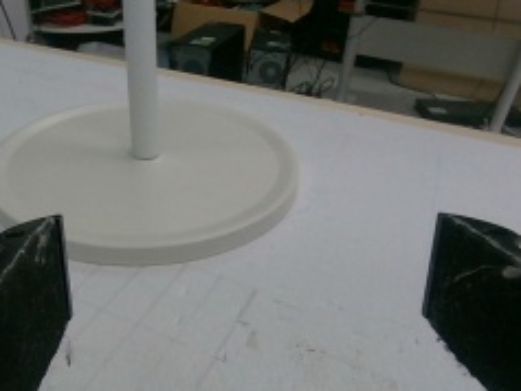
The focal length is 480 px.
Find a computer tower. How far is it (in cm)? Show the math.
Location: (271, 49)
Endpoints: (247, 55), (288, 62)
Apparent span = √((288 - 247)² + (62 - 55)²) = 42 px
True span ≈ 15.5 cm
Distance from the camera = focal length · true span / apparent span = 480 · 15.5 / 42 = 177.1 cm
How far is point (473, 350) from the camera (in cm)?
8.8
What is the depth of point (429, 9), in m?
2.244
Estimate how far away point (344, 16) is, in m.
2.646
